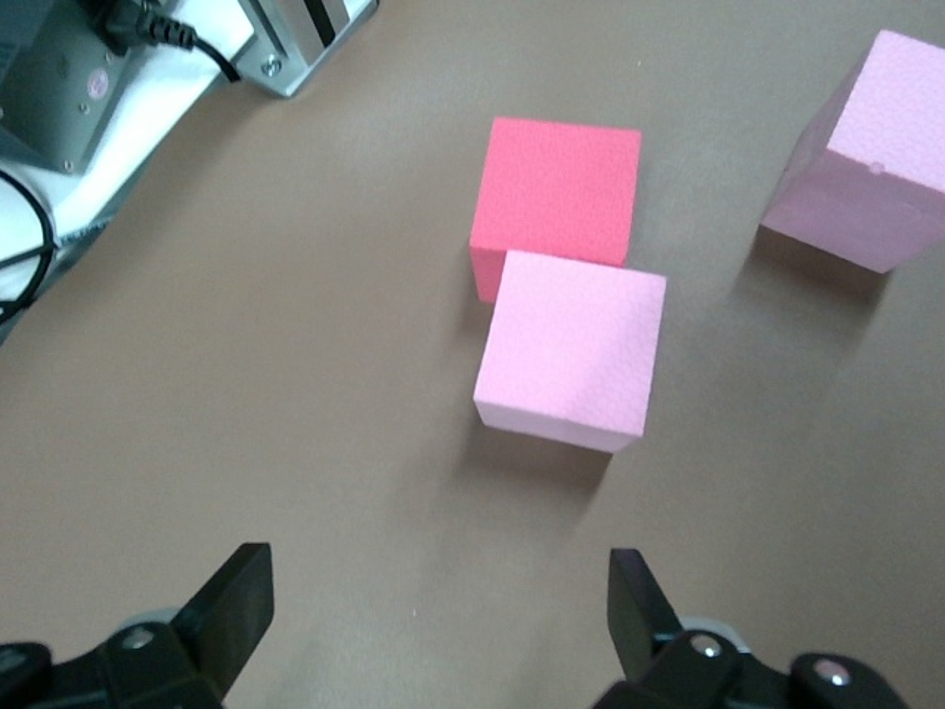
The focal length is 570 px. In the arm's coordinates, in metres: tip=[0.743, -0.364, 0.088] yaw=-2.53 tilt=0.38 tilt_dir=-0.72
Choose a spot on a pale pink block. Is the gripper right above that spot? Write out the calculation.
Pale pink block: pixel (861, 191)
Where the gripper would land: (474, 559)
Error right in the image ~ 0.160 m
Error up in the image ~ 0.138 m
Image right, in the arm's axes = (cos(yaw), sin(yaw)) = (cos(-2.53), sin(-2.53)) = (-0.819, -0.574)
Image up, in the arm's axes = (-sin(yaw), cos(yaw)) = (0.574, -0.819)
Move = error right * image right + error up * image up = 0.160 * (-0.819, -0.574) + 0.138 * (0.574, -0.819) = (-0.052, -0.205) m
Goal = tip + move = (0.743, -0.364) + (-0.052, -0.205) = (0.691, -0.569) m
Distance to move = sqrt((-0.052)**2 + (-0.205)**2) = 0.211 m
Lined up (within 0.02 m)? 0.211 >= 0.02, so no
